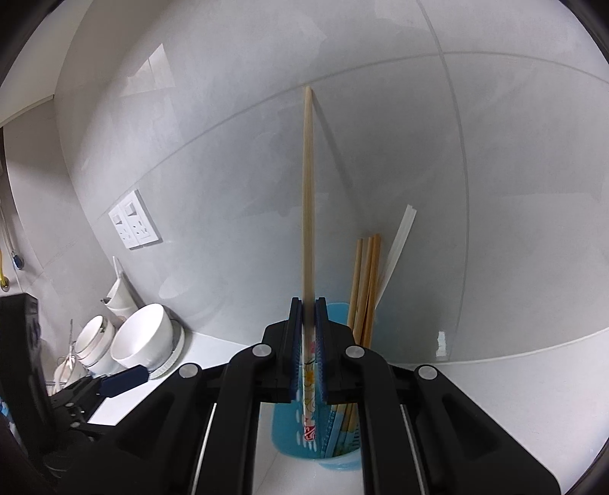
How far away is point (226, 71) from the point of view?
142mm

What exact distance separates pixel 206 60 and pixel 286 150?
0.382ft

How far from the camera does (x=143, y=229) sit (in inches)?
11.83

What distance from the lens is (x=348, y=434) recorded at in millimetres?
163

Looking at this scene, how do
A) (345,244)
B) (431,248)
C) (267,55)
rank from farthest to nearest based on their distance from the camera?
1. (345,244)
2. (431,248)
3. (267,55)

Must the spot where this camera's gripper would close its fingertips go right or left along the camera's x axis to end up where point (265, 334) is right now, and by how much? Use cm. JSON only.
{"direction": "left", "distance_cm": 2.0}

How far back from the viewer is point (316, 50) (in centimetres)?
11.7

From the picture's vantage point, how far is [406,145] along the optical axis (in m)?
0.138

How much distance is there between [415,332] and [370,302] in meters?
0.107

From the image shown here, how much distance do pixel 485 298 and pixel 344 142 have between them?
0.192 metres

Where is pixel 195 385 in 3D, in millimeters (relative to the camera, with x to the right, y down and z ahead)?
(-37, 44, 59)

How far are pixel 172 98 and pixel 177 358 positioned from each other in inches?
18.87

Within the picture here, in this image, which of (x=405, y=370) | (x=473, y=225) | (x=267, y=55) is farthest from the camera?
(x=473, y=225)

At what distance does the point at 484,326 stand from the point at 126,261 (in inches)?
25.75

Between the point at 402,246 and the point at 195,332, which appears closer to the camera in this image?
the point at 402,246

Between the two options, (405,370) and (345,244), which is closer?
(405,370)

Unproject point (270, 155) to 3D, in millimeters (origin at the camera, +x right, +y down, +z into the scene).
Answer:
(-32, -74, 176)

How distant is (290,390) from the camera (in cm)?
6.7

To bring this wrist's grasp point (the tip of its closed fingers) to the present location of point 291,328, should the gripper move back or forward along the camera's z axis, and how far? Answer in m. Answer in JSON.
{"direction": "back", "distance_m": 0.034}

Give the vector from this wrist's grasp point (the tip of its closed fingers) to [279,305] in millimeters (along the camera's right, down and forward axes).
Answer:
(-39, 34, 153)

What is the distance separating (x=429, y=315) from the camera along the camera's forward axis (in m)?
0.212

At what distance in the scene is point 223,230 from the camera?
24.3cm

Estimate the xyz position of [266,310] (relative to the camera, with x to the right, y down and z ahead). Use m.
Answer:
(-0.058, 0.082, 0.300)

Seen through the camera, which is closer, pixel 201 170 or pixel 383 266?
pixel 383 266

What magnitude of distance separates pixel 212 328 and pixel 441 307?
39.0 cm

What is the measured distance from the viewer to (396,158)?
14.5 centimetres

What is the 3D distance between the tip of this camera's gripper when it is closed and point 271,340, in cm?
4.3
